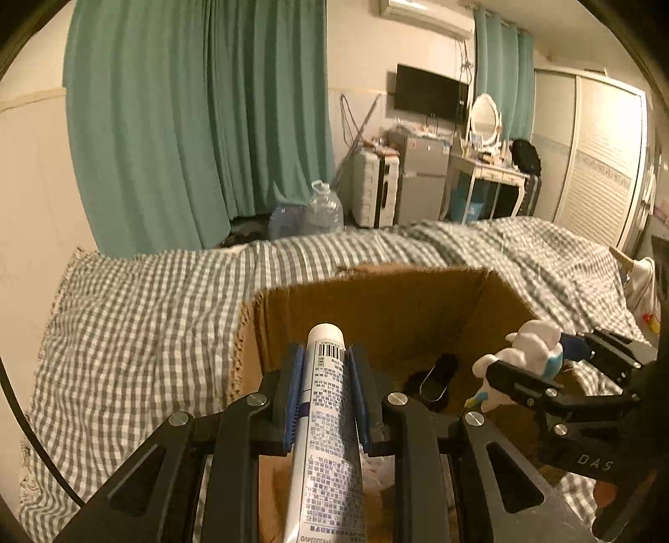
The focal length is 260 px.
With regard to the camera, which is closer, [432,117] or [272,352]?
[272,352]

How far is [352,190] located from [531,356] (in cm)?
209.8

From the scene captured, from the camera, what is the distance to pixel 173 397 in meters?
0.267

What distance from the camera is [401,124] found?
1822 mm

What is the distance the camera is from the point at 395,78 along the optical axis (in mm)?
1564

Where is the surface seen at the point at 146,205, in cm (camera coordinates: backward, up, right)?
(-85.4, 34.0, -75.1)

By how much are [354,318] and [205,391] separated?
20.4 centimetres

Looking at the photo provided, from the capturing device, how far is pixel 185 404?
0.863 feet

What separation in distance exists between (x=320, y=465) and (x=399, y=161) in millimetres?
2016

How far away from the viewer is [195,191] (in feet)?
4.481

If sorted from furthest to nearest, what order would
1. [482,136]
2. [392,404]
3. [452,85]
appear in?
[482,136]
[452,85]
[392,404]

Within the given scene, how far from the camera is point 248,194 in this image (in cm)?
207.1

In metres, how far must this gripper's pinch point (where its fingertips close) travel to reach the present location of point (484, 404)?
0.120

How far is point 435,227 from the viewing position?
562 millimetres

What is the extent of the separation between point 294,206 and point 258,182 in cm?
43.2

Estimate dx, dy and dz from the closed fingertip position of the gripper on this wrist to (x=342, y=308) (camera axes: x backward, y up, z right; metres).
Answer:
(-0.111, 0.014, 0.017)

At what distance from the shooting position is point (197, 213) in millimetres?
1410

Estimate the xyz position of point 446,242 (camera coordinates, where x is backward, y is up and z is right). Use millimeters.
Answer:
(-511, 96, 265)

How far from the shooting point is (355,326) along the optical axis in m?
0.260

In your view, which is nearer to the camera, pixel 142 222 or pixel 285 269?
pixel 285 269

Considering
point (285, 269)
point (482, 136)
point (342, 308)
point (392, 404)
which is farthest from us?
point (482, 136)

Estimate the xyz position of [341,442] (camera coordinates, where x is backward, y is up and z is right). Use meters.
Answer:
(-0.072, -0.050, 0.005)

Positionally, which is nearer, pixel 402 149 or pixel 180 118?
pixel 180 118

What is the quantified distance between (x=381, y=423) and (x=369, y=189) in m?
1.864

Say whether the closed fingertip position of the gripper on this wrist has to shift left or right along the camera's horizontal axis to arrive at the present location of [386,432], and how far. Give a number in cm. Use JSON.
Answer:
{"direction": "right", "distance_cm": 1.9}

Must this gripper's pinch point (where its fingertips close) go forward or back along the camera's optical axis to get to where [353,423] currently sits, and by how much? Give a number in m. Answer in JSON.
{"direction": "back", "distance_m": 0.048}

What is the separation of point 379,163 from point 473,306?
1.649 m
